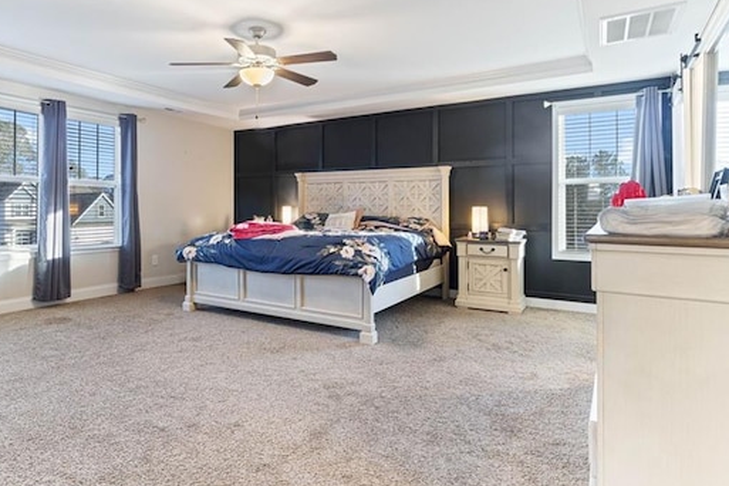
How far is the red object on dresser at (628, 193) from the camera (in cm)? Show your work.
Edges: (609, 204), (646, 191)
Real size ≈ 21.2 cm
Apparent size = √((646 − 609)² + (204 − 191)²) = 39 px
Focal length ≈ 460 px
Distance = focal length × real size ÷ apparent size = 460 × 21.2 ÷ 39 = 250.1 cm
